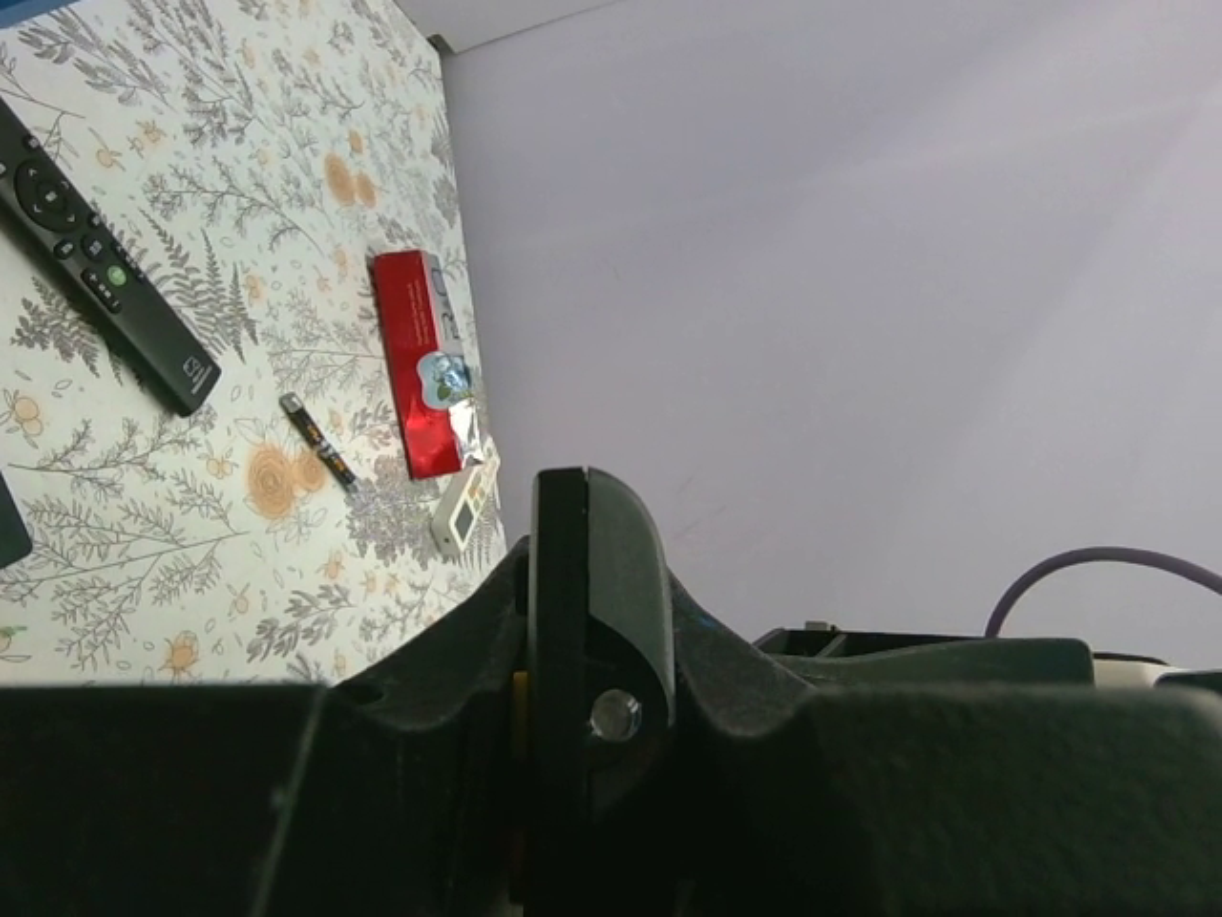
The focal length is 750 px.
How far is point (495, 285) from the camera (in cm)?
85.7
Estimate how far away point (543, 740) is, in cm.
8.0
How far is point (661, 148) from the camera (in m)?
0.817
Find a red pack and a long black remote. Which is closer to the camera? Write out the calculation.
Red pack: pixel (430, 381), depth ≈ 61.2 cm
Long black remote: pixel (44, 209), depth ≈ 31.0 cm
Depths: 31.0 < 61.2
Closer to the camera: long black remote
